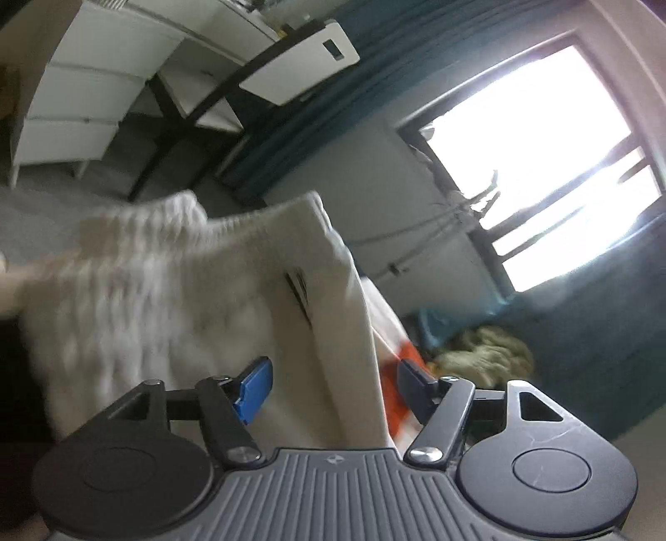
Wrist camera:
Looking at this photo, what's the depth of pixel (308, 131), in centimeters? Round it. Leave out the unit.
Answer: 142
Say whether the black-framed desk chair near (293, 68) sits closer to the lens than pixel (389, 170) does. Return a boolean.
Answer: true
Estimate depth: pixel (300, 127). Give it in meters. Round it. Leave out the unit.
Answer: 1.43
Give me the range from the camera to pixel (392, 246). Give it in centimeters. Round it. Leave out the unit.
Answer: 149
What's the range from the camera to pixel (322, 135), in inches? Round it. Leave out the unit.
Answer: 57
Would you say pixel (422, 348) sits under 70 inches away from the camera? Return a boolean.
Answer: true
